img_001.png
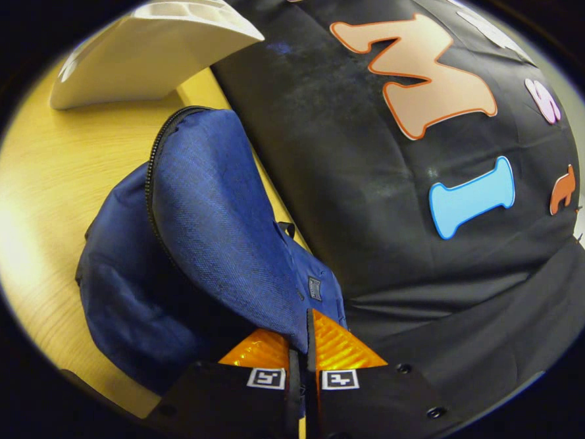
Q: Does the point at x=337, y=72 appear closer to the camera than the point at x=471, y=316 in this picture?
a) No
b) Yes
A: b)
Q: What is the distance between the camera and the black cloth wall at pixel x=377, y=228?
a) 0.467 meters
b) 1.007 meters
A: a)
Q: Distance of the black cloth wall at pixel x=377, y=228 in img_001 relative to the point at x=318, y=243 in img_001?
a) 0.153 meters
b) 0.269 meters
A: a)
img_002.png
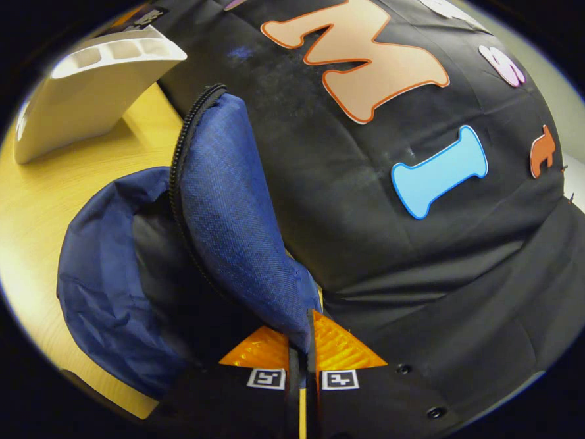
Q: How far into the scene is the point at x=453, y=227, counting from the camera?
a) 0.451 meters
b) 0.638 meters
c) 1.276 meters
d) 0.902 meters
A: a)
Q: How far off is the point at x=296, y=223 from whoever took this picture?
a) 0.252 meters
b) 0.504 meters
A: b)
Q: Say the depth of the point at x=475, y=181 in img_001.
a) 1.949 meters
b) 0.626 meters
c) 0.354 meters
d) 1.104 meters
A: c)
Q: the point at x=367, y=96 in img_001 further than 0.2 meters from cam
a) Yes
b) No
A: a)
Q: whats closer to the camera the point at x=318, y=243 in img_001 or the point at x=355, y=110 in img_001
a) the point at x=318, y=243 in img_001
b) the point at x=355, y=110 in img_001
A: b)
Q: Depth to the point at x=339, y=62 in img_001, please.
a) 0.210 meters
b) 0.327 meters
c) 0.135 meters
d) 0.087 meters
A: b)
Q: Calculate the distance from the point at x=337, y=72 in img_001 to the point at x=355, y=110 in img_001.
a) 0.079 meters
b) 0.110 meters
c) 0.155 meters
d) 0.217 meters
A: b)
